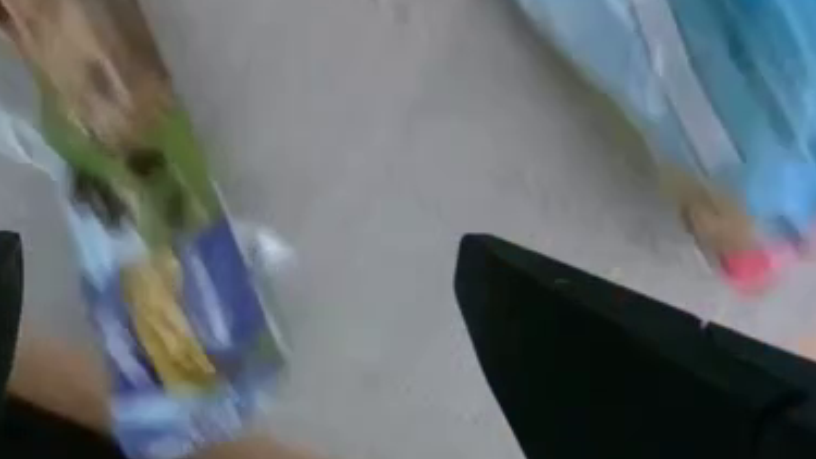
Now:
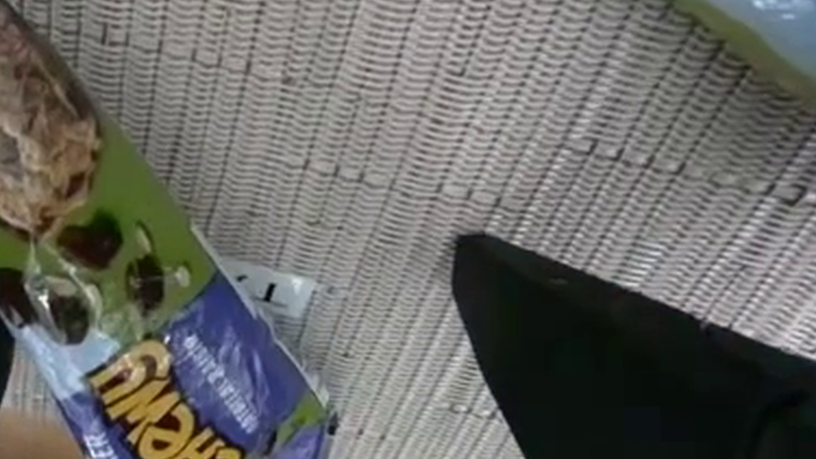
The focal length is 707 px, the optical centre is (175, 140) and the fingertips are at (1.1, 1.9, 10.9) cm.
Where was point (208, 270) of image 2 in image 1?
[218, 213]
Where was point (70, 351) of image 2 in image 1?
[111, 240]
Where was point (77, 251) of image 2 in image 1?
[136, 167]
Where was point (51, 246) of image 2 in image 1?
[122, 159]
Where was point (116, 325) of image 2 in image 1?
[148, 232]
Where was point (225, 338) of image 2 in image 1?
[220, 269]
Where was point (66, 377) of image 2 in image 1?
[102, 259]
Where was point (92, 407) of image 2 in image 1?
[114, 288]
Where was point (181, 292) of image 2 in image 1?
[197, 223]
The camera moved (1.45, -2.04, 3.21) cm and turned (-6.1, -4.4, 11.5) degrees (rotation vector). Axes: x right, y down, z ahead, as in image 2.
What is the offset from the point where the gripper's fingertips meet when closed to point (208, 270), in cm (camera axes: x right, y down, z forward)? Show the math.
Same point in image 1: (218, 213)
Lens distortion: small
Corrected for the turn = (218, 213) rotated by (6.1, 4.4, -11.5) degrees = (278, 123)
Shift in y = 123 − 270 = -147 px
Pixels from centre = 123 − 140 = -17 px
Depth = (focal length × move down − pixels from centre × move ahead) / shift = (707 × (-2.04) − (-17) × 3.21) / (-147) = (-1442.28 − (-54.57)) / (-147) = -1387.71 / (-147) = 9.4 cm
Right of the camera = (x − centre x) × depth / focal length = (208 − 175) × 9.4 / 707 = 0.4 cm
Down from the camera = (y − centre y) × depth / focal length = (270 − 140) × 9.4 / 707 = 1.7 cm
From the fingertips = (right, down, depth) − fingertips = (0.4, 1.7, 9.4) − (1.1, 1.9, 10.9) = (-0.7, -0.2, -1.5) cm
Is that point where the fingertips would close? yes
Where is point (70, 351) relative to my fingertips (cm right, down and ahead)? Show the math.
Same point in image 1: (111, 240)
Lens distortion: small
Corrected for the turn = (111, 240) rotated by (6.1, 4.4, -11.5) degrees = (179, 170)
Shift in y = 170 − 351 = -181 px
Pixels from centre = 170 − 140 = 30 px
Depth = (focal length × move down − pixels from centre × move ahead) / shift = (707 × (-2.04) − 30 × 3.21) / (-181) = (-1442.28 − 96.3) / (-181) = -1538.58 / (-181) = 8.5 cm
Right of the camera = (x − centre x) × depth / focal length = (70 − 175) × 8.5 / 707 = -1.3 cm
Down from the camera = (y − centre y) × depth / focal length = (351 − 140) × 8.5 / 707 = 2.5 cm
From the fingertips = (right, down, depth) − fingertips = (-1.3, 2.5, 8.5) − (1.1, 1.9, 10.9) = (-2.4, 0.6, -2.4) cm
Is that point where the fingertips would close? maybe
